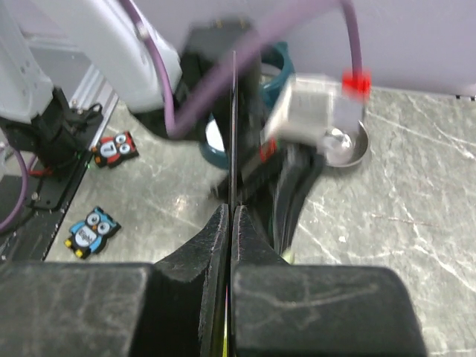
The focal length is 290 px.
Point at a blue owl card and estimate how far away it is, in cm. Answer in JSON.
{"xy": [90, 233], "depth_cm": 42.7}
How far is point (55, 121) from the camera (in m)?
0.413
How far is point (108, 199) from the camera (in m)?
0.472
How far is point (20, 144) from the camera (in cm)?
40.7
